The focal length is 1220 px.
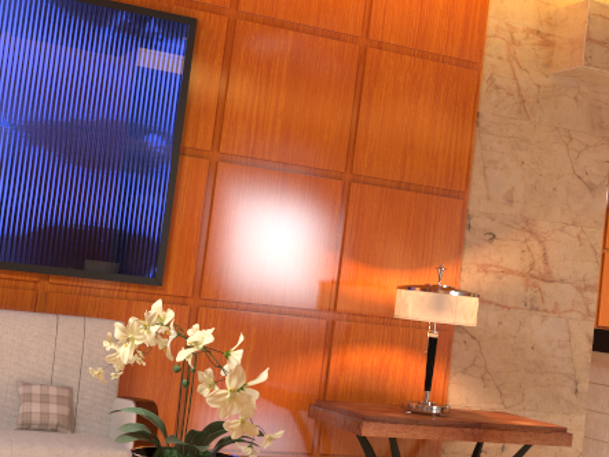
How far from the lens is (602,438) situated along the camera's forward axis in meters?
9.87

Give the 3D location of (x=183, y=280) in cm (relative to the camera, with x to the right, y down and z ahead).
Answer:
(-64, 27, 671)

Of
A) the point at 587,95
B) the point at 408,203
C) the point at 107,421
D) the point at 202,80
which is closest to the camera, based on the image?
the point at 107,421

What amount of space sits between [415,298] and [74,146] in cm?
193

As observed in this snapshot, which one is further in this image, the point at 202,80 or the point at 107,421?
the point at 202,80

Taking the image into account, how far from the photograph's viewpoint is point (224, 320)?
22.3 feet

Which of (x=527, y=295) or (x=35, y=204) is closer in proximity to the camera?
(x=35, y=204)

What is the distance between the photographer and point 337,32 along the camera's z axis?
7.05 m

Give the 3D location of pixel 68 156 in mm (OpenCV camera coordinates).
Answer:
(-1202, -374, 6440)

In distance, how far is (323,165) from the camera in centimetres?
701

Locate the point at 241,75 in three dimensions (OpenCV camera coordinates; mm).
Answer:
(-347, -853, 6829)

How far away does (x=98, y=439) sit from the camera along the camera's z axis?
5959 mm

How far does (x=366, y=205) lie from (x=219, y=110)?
1.02 meters

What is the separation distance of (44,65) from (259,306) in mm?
1727

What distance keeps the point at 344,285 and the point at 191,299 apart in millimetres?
888

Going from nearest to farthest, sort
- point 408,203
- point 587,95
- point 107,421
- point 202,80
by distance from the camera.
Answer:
point 107,421
point 202,80
point 408,203
point 587,95

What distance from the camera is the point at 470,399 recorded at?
7398 millimetres

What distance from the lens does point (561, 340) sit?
7.64 meters

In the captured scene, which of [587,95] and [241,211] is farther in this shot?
[587,95]

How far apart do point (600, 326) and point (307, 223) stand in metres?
6.27

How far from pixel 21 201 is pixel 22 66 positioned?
68 centimetres

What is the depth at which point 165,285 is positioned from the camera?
667 centimetres

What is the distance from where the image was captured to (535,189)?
7.58m
